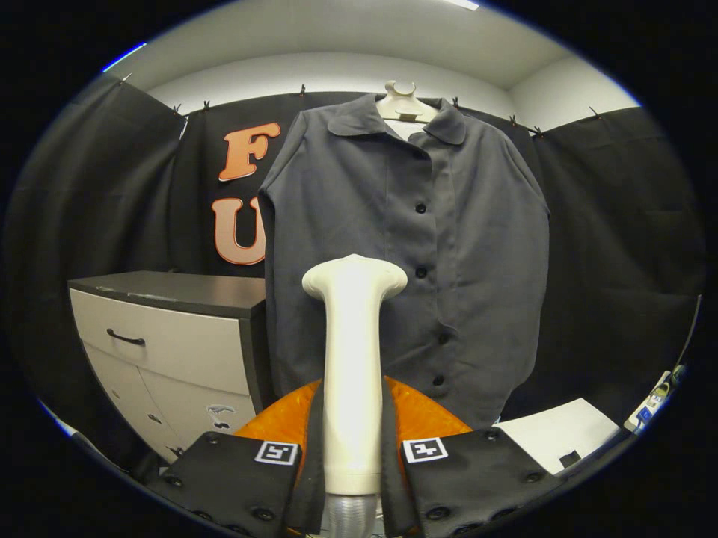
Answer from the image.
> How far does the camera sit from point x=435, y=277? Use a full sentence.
Point x=435, y=277 has a depth from the camera of 336 mm.
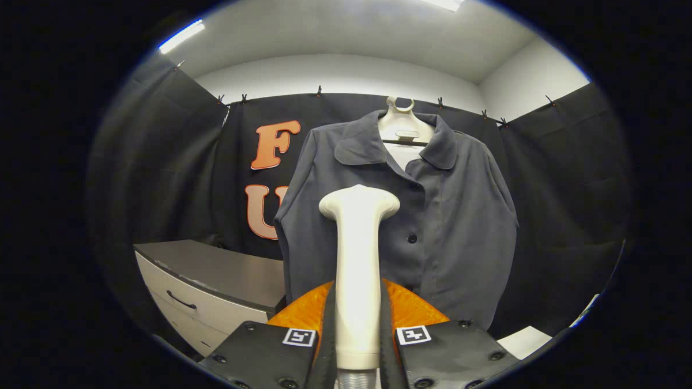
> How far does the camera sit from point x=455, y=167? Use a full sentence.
Point x=455, y=167 has a depth from the camera of 337 mm.
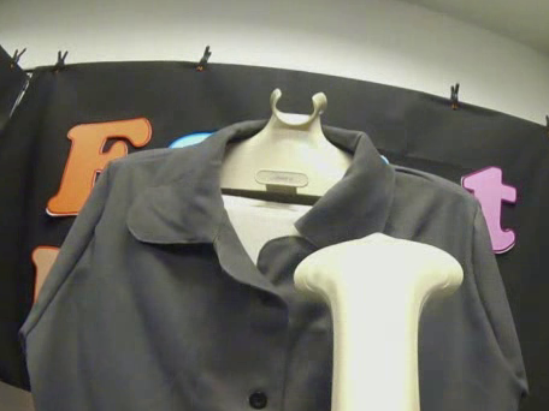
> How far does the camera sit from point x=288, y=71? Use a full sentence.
Point x=288, y=71 has a depth from the camera of 1278 mm.
